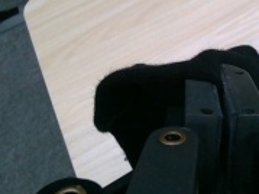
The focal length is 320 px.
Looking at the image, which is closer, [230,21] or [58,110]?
[230,21]

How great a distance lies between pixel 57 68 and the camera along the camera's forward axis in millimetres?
399

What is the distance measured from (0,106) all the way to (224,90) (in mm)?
1219

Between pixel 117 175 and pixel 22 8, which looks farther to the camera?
pixel 22 8

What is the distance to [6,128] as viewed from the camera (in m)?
1.179

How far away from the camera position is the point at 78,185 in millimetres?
69

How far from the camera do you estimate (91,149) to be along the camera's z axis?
1.139ft

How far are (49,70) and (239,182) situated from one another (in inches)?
13.57

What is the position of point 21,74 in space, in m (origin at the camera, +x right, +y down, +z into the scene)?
(-0.385, -0.083, 1.247)

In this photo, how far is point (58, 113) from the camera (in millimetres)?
375

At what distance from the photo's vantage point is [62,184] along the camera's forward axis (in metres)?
0.070

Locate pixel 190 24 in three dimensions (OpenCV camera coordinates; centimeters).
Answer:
(7.2, -8.7, 36.6)

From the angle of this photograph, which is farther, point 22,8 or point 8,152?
point 22,8

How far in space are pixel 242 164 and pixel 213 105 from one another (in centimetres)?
1.9

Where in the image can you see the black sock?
(141,91)

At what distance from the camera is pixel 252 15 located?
13.59 inches

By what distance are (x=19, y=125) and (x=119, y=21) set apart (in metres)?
0.869

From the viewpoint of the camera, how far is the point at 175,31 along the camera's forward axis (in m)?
0.368
